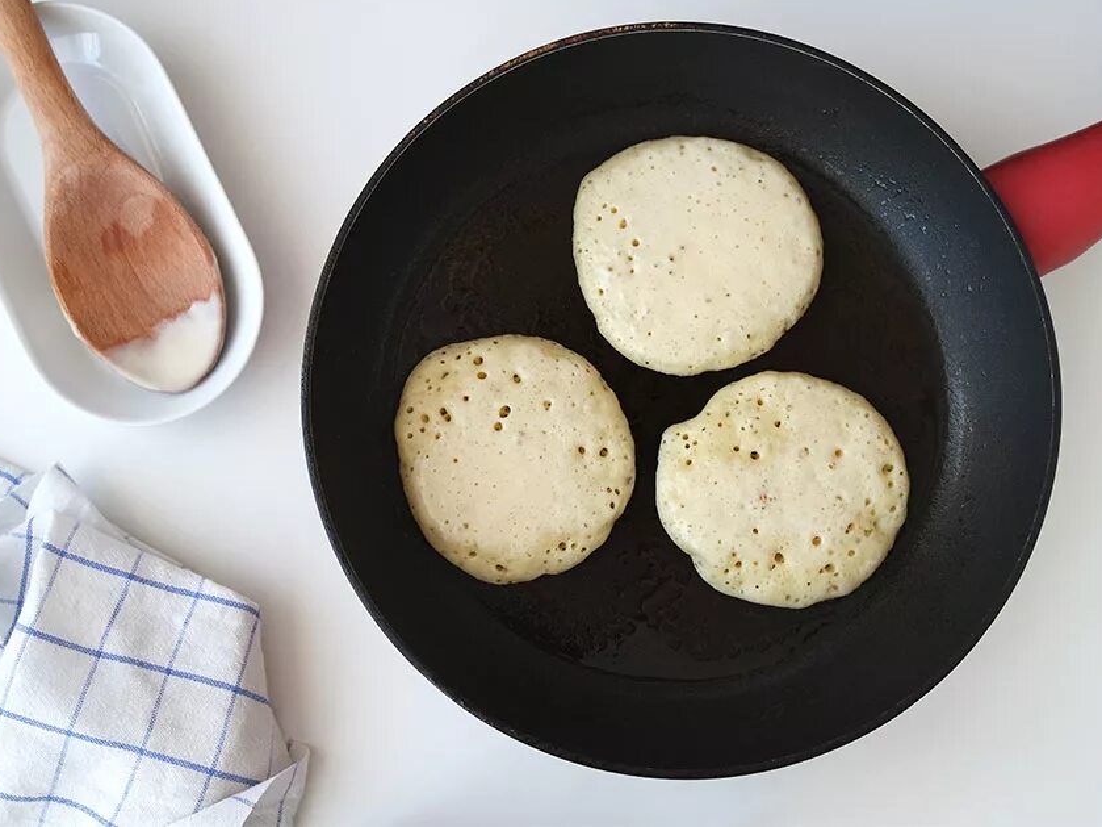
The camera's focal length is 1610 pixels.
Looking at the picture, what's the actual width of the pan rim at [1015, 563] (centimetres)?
25.7 cm.
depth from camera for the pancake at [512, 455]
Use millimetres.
563 mm.
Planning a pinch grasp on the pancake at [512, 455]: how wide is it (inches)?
3.2 in.
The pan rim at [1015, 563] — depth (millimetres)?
552 mm.
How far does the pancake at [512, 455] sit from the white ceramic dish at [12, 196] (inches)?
8.1 in.
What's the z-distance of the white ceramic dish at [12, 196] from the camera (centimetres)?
58.6 cm.
